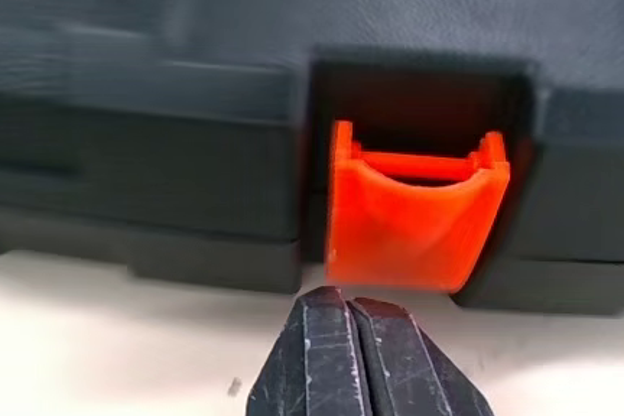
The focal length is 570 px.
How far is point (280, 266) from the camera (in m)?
0.11
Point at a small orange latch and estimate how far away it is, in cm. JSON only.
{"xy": [416, 234], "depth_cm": 9.2}
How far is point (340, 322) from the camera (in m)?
0.08
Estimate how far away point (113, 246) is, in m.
0.12
